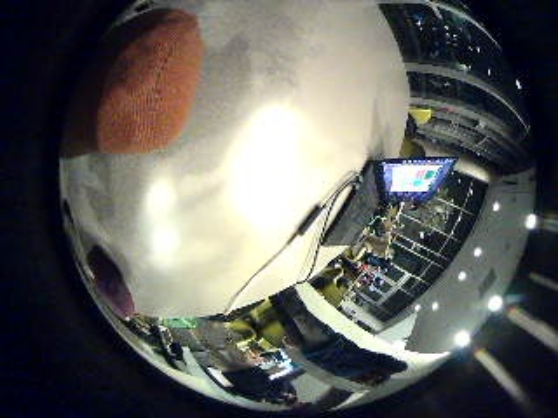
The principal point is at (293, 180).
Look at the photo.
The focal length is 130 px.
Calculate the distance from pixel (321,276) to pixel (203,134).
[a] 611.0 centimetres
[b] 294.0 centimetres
[b]
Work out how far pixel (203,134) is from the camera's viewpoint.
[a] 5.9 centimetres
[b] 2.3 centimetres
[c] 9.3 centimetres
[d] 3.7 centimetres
[c]
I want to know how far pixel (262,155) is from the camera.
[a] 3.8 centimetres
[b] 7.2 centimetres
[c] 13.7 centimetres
[c]
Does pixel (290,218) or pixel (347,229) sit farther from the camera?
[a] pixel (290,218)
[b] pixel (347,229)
[b]
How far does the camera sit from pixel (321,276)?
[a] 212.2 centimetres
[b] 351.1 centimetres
[a]
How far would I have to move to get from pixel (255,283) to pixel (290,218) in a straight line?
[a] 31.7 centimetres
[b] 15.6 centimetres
[b]
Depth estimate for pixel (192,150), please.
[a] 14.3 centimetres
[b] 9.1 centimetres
[b]
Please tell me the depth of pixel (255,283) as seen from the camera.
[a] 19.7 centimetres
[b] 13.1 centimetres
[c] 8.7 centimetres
[a]
